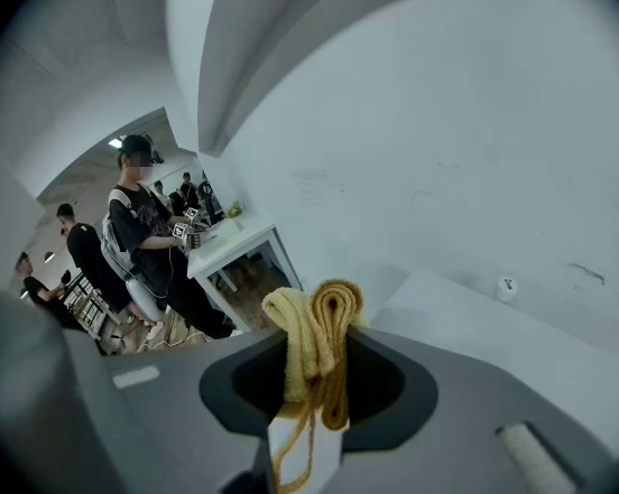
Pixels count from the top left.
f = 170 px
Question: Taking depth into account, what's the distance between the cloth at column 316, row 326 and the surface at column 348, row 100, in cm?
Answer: 35.8 centimeters.

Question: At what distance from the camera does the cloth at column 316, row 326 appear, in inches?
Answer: 3.7 inches.

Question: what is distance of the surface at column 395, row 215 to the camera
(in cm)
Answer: 30.7 centimeters.

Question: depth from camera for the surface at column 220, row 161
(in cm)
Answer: 161.1 centimeters.

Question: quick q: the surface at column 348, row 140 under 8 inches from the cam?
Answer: No.

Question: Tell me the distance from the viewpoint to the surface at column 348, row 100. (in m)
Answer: 0.247 meters.

